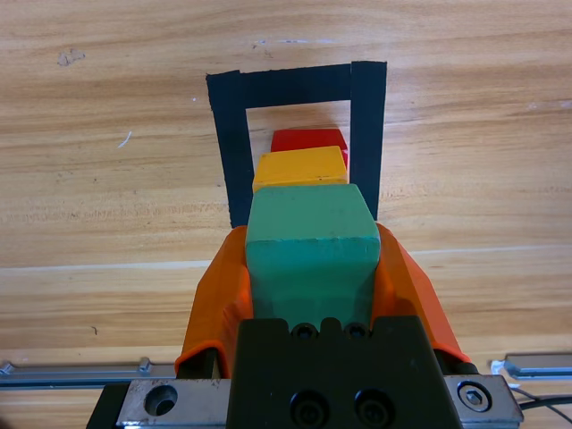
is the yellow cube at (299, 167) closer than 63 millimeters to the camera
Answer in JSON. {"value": false}
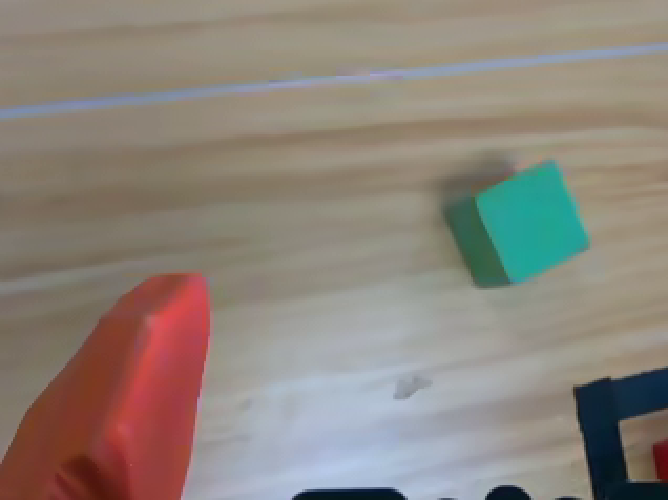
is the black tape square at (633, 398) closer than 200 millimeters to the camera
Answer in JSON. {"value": false}
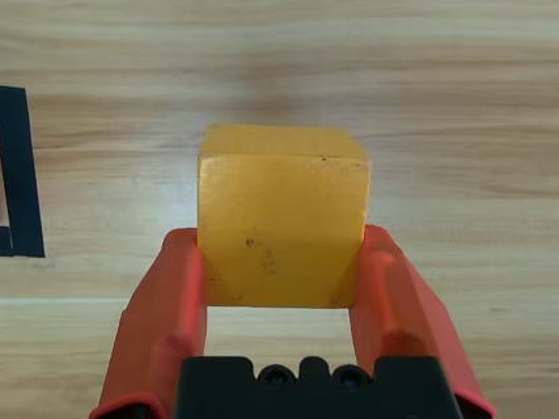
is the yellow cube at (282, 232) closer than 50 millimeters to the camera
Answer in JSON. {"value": false}
